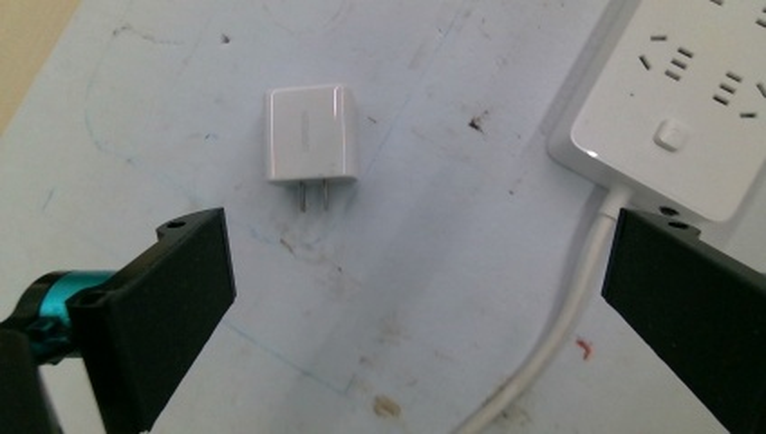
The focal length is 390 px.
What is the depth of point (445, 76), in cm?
22.4
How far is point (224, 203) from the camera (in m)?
0.227
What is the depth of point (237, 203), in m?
0.226
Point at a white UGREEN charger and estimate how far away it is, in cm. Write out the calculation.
Pixel: (309, 113)
Edge pixels: (268, 150), (355, 146)
Apparent span = √((355 − 268)² + (150 − 146)²) = 87 px
Real span ≈ 4.4 cm
Depth = focal length × real span ÷ apparent span = 390 × 4.4 ÷ 87 = 19.7 cm
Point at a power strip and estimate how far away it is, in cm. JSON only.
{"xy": [660, 131], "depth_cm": 18.7}
